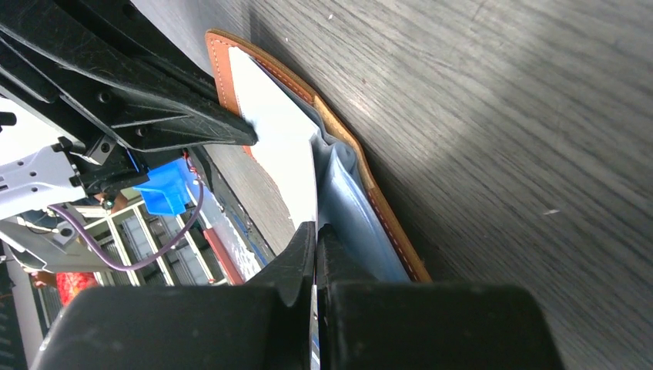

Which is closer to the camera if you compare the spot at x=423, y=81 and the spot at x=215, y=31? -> spot at x=423, y=81
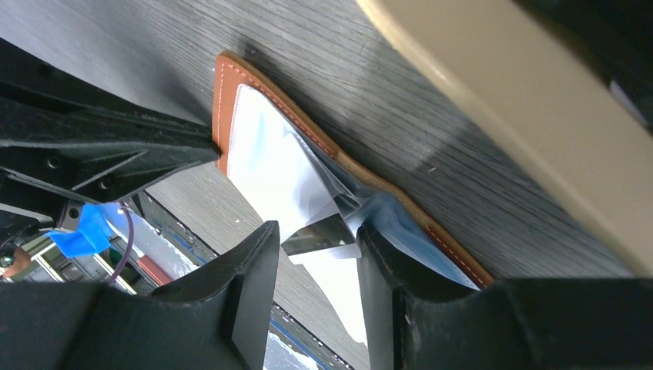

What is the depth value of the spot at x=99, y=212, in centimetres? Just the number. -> 78.5
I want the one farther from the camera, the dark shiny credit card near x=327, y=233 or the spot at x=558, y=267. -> dark shiny credit card near x=327, y=233
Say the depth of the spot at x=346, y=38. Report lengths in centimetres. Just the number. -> 9.8
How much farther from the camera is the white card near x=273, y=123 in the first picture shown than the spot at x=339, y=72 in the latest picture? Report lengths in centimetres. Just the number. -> 4.6
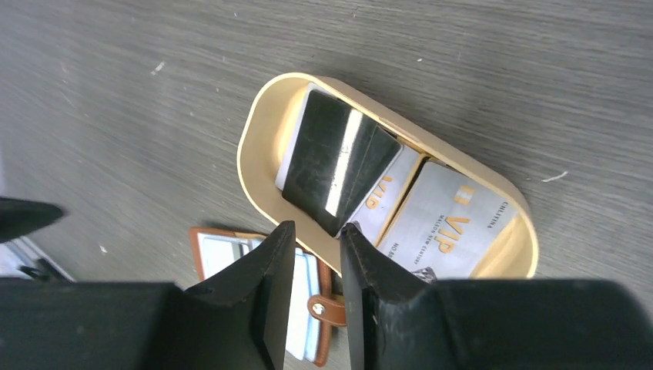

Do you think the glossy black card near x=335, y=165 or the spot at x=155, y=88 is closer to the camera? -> glossy black card near x=335, y=165
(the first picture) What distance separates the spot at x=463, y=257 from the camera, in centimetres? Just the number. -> 10.0
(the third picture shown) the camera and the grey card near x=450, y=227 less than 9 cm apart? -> No
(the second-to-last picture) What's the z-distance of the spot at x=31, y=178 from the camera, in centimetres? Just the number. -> 15.6
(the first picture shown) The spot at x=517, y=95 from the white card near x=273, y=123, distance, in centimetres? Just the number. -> 10.9
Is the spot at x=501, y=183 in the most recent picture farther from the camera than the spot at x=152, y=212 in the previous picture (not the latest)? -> No
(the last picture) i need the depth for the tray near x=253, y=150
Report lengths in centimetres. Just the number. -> 24.2
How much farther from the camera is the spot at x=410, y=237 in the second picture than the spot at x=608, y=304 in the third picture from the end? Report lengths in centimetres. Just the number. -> 5.1
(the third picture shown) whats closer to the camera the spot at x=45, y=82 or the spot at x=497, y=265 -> spot at x=497, y=265
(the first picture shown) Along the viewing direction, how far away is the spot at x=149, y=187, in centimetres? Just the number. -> 80.3
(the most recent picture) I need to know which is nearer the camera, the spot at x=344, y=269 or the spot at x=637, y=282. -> spot at x=344, y=269
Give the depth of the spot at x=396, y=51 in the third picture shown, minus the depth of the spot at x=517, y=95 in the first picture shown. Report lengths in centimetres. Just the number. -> 14.3
